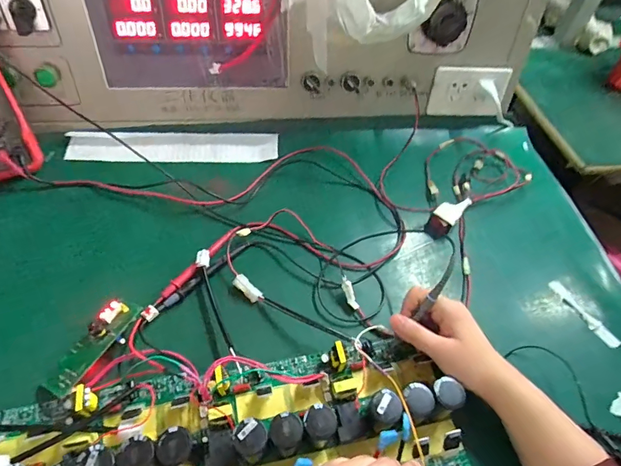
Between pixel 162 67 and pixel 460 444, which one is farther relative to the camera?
pixel 162 67

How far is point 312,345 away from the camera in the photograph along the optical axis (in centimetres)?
43.6

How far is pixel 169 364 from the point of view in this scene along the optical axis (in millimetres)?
399

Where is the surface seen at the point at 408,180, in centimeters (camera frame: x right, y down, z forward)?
(16.3, -8.7, 67.4)

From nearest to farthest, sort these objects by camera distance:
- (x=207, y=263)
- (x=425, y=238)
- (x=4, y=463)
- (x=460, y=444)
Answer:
(x=4, y=463) → (x=460, y=444) → (x=207, y=263) → (x=425, y=238)

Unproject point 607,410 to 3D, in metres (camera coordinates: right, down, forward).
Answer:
(0.312, 0.186, 0.425)

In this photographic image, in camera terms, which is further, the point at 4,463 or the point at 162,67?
the point at 162,67

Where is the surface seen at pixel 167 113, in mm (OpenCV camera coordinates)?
(-210, -176, 595)

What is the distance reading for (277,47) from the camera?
555mm

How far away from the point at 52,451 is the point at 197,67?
0.474m

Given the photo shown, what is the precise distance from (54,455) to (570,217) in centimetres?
65.1

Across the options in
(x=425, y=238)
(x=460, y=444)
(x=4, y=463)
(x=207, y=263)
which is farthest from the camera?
(x=425, y=238)

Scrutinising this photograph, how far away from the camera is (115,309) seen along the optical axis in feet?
1.412

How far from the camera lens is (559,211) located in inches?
22.03

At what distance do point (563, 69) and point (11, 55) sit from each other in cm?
92.9

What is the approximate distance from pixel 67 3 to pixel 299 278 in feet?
1.448

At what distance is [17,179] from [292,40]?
41.3 cm

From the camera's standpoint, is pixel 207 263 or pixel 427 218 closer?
pixel 207 263

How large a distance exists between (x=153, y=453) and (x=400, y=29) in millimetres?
518

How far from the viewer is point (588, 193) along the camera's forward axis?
1.035 metres

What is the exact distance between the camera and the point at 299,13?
1.737 ft

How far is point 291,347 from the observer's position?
17.35 inches

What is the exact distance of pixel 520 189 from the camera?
578 millimetres
